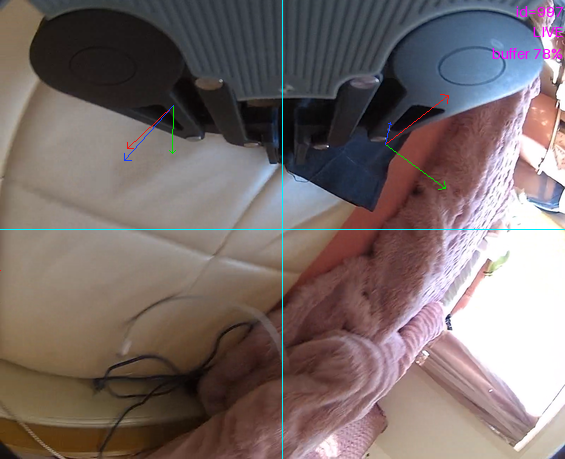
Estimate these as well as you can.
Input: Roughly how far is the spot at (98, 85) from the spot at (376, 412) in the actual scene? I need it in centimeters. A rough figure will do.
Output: 250 cm
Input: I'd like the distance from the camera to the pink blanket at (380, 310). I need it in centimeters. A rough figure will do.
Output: 34 cm
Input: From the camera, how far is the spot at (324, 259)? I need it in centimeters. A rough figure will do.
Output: 35 cm
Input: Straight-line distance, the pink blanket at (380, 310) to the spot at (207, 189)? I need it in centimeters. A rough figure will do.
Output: 29 cm
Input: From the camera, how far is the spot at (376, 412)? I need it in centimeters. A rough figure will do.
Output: 170 cm
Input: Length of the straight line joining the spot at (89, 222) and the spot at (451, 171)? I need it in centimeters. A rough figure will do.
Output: 46 cm
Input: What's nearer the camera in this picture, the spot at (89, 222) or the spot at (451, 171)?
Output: the spot at (89, 222)
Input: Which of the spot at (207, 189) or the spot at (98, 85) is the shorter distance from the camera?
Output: the spot at (98, 85)
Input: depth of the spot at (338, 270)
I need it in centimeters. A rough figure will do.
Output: 36 cm
